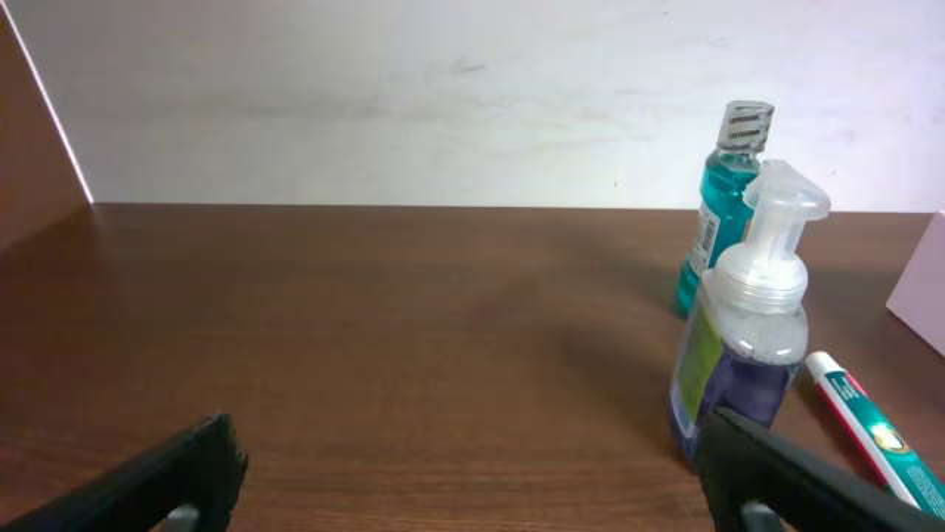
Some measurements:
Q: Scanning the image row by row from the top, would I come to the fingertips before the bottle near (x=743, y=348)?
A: No.
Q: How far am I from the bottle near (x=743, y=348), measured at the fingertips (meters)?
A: I estimate 0.191 m.
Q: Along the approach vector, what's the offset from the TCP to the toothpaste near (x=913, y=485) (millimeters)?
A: 111 mm or so.
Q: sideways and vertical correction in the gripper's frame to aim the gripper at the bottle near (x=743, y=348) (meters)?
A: The sideways and vertical offset from the gripper's axis to the bottle near (x=743, y=348) is 0.132 m to the right and 0.066 m down.
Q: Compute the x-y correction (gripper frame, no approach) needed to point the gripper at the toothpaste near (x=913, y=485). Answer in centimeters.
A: The alignment correction needed for the toothpaste near (x=913, y=485) in the gripper frame is 24.1 cm to the right and 15.0 cm down.
